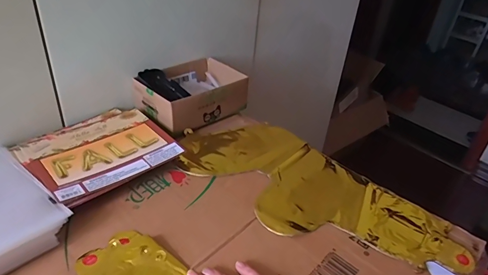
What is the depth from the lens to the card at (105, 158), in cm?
56.2
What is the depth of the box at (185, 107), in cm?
70.2
